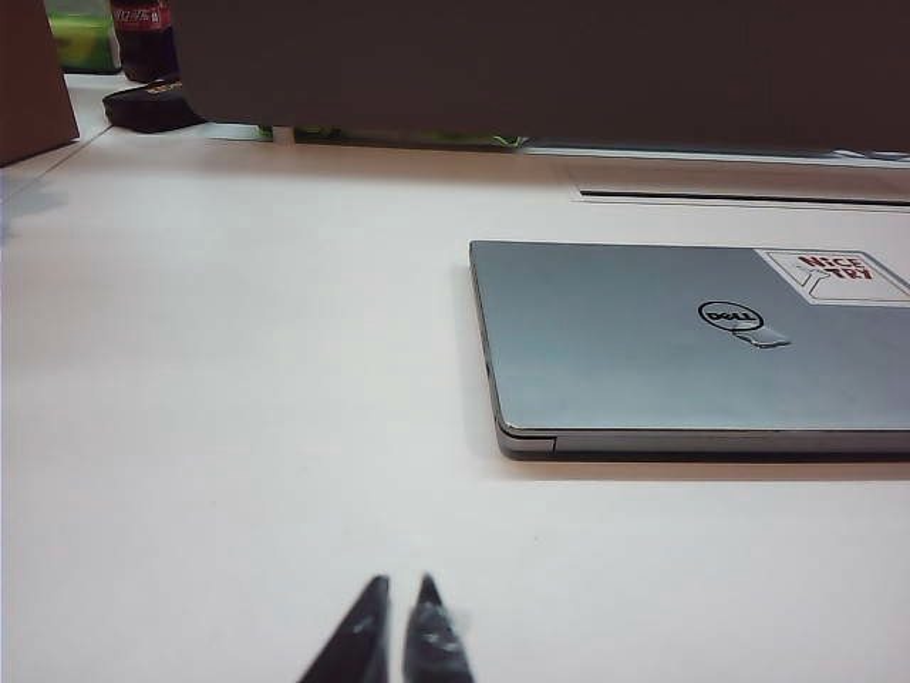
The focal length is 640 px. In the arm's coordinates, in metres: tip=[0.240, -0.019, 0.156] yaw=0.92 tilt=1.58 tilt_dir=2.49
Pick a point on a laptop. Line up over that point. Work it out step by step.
Laptop: at (683, 443)
Where the gripper would land: below the image
Offset right in the image: about 0.120 m
Offset up in the image: about 0.196 m
Image right, in the arm's axes = (cos(yaw), sin(yaw)) = (cos(0.92), sin(0.92)) = (0.606, 0.796)
Image up, in the arm's axes = (-sin(yaw), cos(yaw)) = (-0.796, 0.606)
Move = offset right * image right + offset up * image up = 0.120 * (0.606, 0.796) + 0.196 * (-0.796, 0.606) = (-0.083, 0.214) m
Target = tip + move = (0.240, -0.019) + (-0.083, 0.214) = (0.157, 0.195) m
Distance to move = sqrt((-0.083)^2 + 0.214^2) = 0.230 m
Already lined up (within 0.02 m)? 0.230 >= 0.02, so no
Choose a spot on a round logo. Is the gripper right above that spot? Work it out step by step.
Round logo: at (732, 318)
Where the gripper would land: below the image
Offset right in the image: about 0.182 m
Offset up in the image: about 0.312 m
Image right, in the arm's axes = (cos(yaw), sin(yaw)) = (cos(0.92), sin(0.92)) = (0.606, 0.796)
Image up, in the arm's axes = (-sin(yaw), cos(yaw)) = (-0.796, 0.606)
Move = offset right * image right + offset up * image up = 0.182 * (0.606, 0.796) + 0.312 * (-0.796, 0.606) = (-0.138, 0.334) m
Target = tip + move = (0.240, -0.019) + (-0.138, 0.334) = (0.102, 0.315) m
Distance to move = sqrt((-0.138)^2 + 0.334^2) = 0.361 m
Lined up (within 0.02 m)? 0.361 >= 0.02, so no
